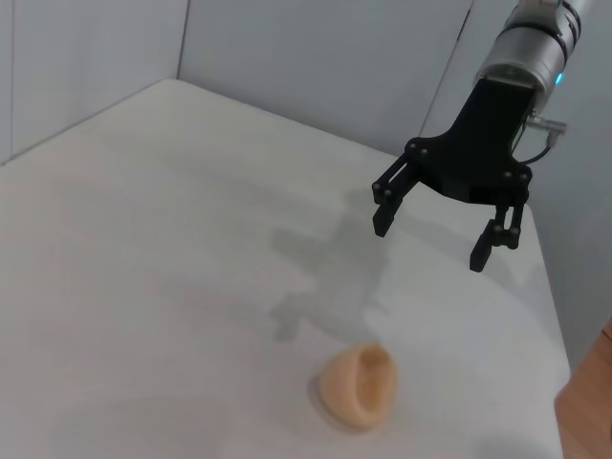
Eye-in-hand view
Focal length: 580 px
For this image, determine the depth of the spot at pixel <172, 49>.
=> 83.6 centimetres from the camera.
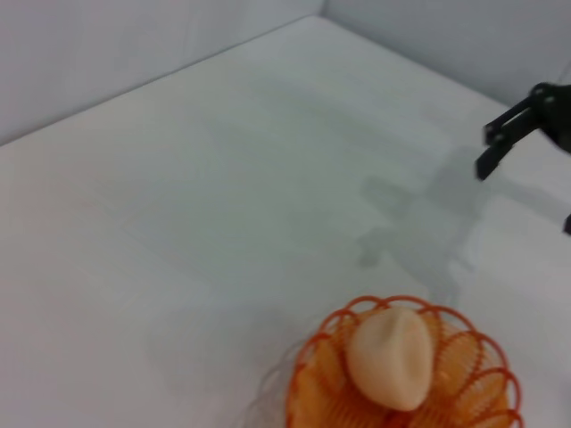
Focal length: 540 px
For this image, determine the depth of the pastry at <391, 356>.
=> 32.3 centimetres from the camera.
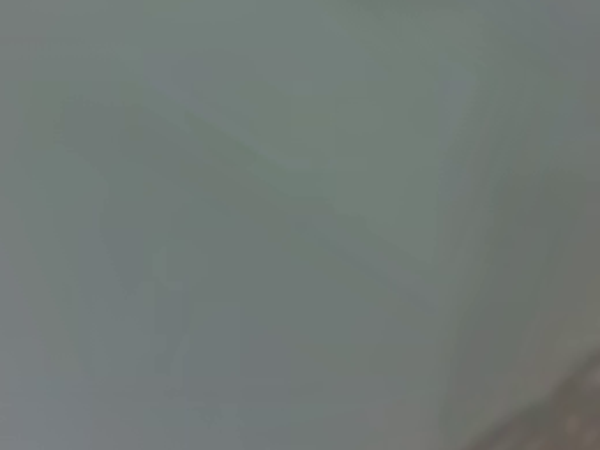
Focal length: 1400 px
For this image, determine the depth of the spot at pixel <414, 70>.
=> 25.8 centimetres from the camera.
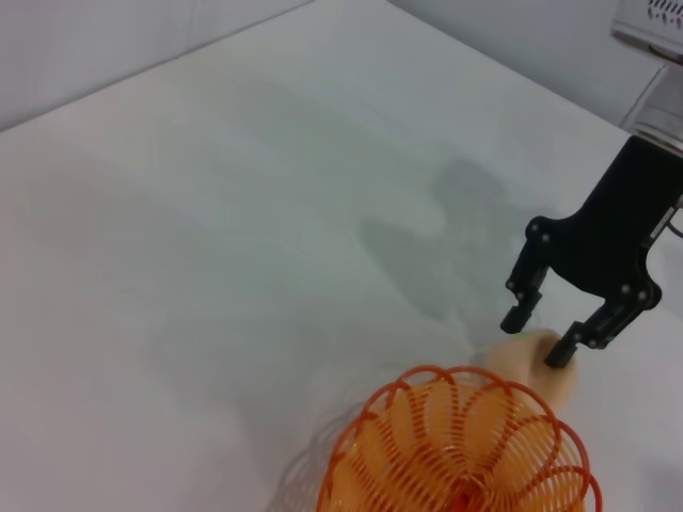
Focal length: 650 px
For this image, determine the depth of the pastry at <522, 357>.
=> 43.2 centimetres from the camera.
